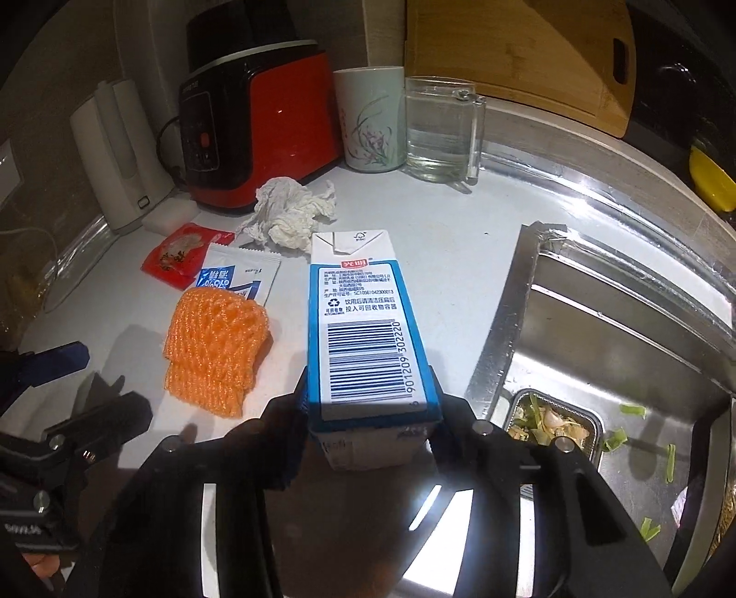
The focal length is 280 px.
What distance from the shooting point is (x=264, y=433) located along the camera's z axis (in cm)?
7.6

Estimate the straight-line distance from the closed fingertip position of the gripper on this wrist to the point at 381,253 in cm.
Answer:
6.0

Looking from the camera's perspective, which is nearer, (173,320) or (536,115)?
(173,320)

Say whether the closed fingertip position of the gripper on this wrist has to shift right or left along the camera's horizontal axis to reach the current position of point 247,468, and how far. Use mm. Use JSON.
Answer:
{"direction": "left", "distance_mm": 33}

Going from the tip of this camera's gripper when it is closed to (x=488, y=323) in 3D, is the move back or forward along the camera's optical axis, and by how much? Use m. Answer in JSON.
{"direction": "forward", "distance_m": 0.049}

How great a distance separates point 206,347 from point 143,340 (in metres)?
0.12

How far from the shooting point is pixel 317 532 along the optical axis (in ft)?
0.34

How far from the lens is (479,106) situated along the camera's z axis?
8.36 inches

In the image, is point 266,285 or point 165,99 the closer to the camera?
point 266,285

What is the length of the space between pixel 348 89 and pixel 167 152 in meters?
0.33

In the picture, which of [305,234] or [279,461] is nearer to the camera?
[279,461]

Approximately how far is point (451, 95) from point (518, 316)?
0.778ft

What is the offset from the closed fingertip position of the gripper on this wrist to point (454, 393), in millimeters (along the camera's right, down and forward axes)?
(48, 15, 20)

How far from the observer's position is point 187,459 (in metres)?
0.06

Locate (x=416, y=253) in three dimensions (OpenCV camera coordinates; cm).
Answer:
(4.0, -4.0, 22.9)

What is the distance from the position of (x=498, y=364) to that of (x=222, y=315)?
0.16m

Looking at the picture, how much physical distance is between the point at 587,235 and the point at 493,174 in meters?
0.15

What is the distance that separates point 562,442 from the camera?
6.3cm

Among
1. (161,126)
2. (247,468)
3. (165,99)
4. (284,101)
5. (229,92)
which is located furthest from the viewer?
(161,126)

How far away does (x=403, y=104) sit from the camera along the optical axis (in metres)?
0.28

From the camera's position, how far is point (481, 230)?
244 mm

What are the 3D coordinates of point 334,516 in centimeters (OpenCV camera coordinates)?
(-1.6, 10.6, 11.0)

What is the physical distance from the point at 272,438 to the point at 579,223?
35.0 centimetres

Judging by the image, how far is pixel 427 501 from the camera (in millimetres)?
113

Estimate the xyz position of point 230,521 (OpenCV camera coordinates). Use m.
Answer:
(-0.030, 0.048, 0.043)

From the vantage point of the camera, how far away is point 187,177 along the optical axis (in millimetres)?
318

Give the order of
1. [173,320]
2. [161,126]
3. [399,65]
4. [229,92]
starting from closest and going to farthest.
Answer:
[173,320], [229,92], [161,126], [399,65]
